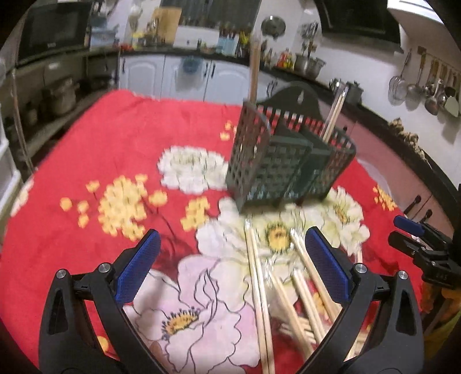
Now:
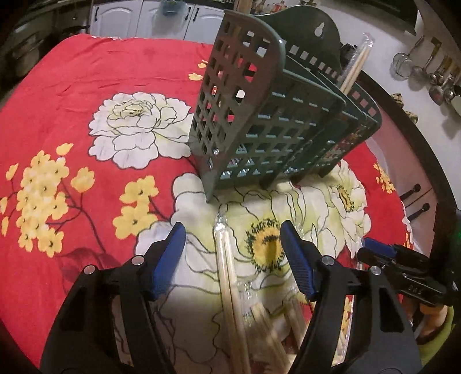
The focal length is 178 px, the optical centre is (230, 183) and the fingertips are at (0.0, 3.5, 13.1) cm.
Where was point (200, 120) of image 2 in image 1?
[234, 166]
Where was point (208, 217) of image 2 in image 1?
[240, 221]
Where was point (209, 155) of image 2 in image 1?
[240, 186]
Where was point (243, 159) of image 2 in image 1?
[259, 186]
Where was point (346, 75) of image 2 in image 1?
[328, 122]
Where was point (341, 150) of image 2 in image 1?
[330, 177]
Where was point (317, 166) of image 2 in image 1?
[313, 191]
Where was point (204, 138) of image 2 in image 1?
[236, 176]
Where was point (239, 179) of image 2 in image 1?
[259, 201]
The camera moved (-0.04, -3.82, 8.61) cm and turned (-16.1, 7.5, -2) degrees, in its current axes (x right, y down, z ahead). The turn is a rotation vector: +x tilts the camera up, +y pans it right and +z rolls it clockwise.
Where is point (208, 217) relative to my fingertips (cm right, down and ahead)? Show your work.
In image 1: (240, 221)
Lens distortion: small
With the camera's turn undone = (240, 221) rotated by (16.1, -7.5, 2) degrees = (216, 170)
Parallax in y = 170 - 217 = -47 px
Pixels from centre = 170 - 183 = -13 px
Depth = (focal length * move down - pixels from centre * move ahead) / parallax = (178 * (-3.82) - (-13) * 8.61) / (-47) = (-679.96 - (-111.93)) / (-47) = -568.03 / (-47) = 12.1 cm
Right of the camera = (x - centre x) * depth / focal length = (208 - 230) * 12.1 / 178 = -1.5 cm
Down from the camera = (y - centre y) * depth / focal length = (217 - 183) * 12.1 / 178 = 2.3 cm
From the fingertips = (right, down, depth) - fingertips = (-1.5, 2.3, 12.1) - (0.0, 3.5, 13.1) = (-1.5, -1.2, -1.0) cm
Between the fingers? maybe
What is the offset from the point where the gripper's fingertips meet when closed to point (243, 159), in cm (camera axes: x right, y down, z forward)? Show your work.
In image 1: (259, 186)
Lens distortion: small
With the camera's turn undone = (259, 186) rotated by (16.1, -7.5, 2) degrees = (237, 136)
Parallax in y = 136 - 159 = -23 px
Pixels from centre = 136 - 183 = -47 px
Depth = (focal length * move down - pixels from centre * move ahead) / parallax = (178 * (-3.82) - (-47) * 8.61) / (-23) = (-679.96 - (-404.67)) / (-23) = -275.29 / (-23) = 12.0 cm
Right of the camera = (x - centre x) * depth / focal length = (243 - 230) * 12.0 / 178 = 0.9 cm
Down from the camera = (y - centre y) * depth / focal length = (159 - 183) * 12.0 / 178 = -1.6 cm
From the fingertips = (right, down, depth) - fingertips = (0.9, -1.6, 12.0) - (0.0, 3.5, 13.1) = (0.9, -5.1, -1.1) cm
Between the fingers? no
